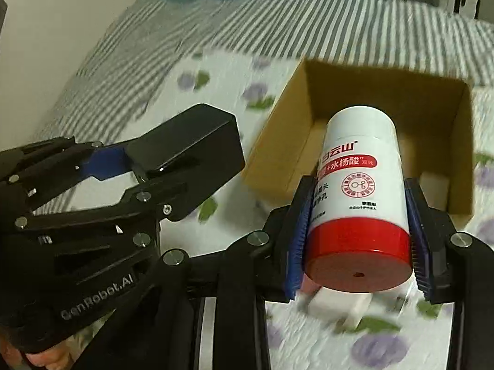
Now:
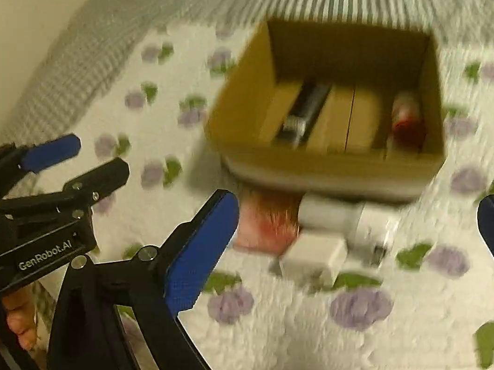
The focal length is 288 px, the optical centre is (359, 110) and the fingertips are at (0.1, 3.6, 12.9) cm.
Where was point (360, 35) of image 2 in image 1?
[397, 81]
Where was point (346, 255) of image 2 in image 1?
[370, 301]
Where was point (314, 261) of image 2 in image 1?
[340, 309]
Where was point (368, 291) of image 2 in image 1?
[388, 335]
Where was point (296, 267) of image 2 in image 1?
[323, 311]
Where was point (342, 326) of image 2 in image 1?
[361, 365]
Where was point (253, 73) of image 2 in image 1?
[290, 115]
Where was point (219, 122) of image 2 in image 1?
[255, 163]
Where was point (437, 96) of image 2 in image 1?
[470, 142]
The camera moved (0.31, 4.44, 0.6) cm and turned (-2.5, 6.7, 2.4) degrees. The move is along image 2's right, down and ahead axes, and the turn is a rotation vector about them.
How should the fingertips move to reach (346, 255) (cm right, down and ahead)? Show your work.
Match in image 1: (370, 301)
Lens distortion: too large to triangulate
Depth by eye: about 25.3 cm
Right of the camera: about -1.3 cm
Down from the camera: about 14.1 cm
From the fingertips = (right, down, depth) - fingertips = (-1.3, 14.1, 25.3) - (0.1, 3.6, 12.9) = (-1.4, 10.5, 12.4) cm
Between the fingers? no
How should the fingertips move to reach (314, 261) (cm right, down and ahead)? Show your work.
Match in image 1: (340, 309)
Lens distortion: too large to triangulate
Depth by eye: about 22.4 cm
Right of the camera: about -3.9 cm
Down from the camera: about 13.2 cm
From the fingertips = (right, down, depth) - fingertips = (-3.9, 13.2, 22.4) - (0.1, 3.6, 12.9) = (-4.0, 9.6, 9.5) cm
Between the fingers? no
